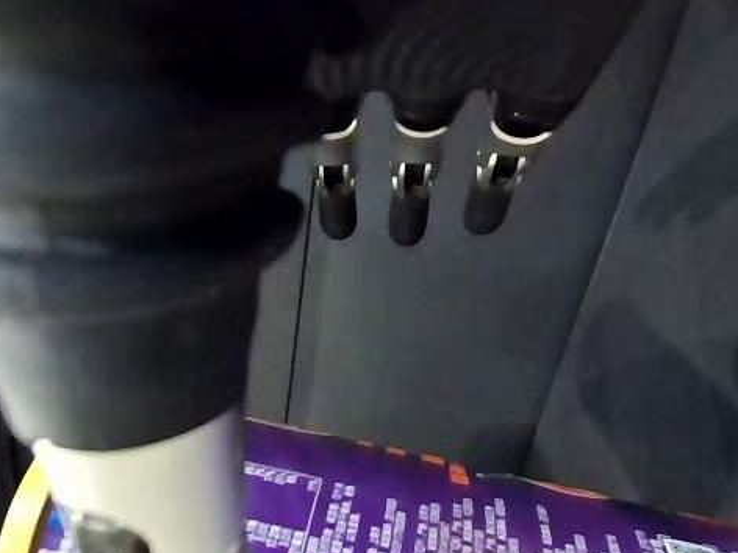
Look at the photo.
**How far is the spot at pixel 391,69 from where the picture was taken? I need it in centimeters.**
Close to 6.8 centimeters.

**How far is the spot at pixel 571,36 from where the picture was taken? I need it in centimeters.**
Close to 7.3 centimeters.

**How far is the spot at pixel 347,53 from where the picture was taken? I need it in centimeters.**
Close to 6.2 centimeters.

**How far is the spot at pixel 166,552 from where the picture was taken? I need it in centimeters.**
Close to 6.2 centimeters.

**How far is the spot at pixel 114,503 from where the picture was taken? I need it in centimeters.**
Close to 5.7 centimeters.

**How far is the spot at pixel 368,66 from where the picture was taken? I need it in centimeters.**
Close to 6.6 centimeters.

